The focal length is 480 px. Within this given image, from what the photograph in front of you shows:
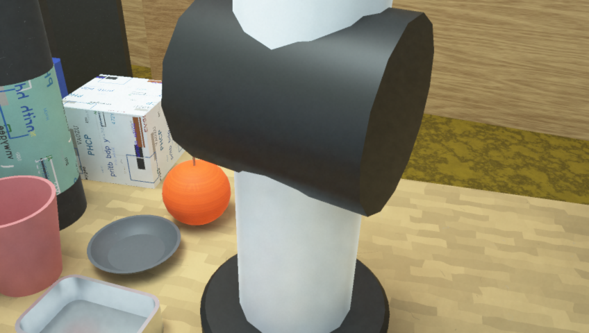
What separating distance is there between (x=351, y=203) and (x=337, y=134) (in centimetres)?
4.2

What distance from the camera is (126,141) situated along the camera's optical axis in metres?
0.514

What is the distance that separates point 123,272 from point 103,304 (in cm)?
3.0

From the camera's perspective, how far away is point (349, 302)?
0.342m

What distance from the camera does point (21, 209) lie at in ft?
1.375

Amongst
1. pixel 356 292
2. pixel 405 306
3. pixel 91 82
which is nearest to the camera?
pixel 356 292

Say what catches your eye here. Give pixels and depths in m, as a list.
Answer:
- bowl [133, 244]: 0.453 m
- box [121, 131]: 0.508 m
- cup [28, 236]: 0.368 m

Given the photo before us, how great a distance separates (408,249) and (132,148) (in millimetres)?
309

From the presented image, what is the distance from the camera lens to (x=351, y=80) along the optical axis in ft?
0.687

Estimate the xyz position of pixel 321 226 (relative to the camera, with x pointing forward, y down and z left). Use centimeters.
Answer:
(27.7, 3.5, -1.6)

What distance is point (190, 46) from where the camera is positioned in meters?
0.247

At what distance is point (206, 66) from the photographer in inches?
9.47

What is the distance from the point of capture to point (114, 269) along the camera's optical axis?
16.55 inches

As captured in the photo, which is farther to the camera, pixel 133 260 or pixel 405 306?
pixel 133 260

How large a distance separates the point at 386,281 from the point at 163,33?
154.8 cm

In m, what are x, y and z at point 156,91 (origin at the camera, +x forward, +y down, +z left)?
(0.546, -0.086, 0.158)

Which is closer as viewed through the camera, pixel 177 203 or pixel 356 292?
pixel 356 292

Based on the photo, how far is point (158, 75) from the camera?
1836 millimetres
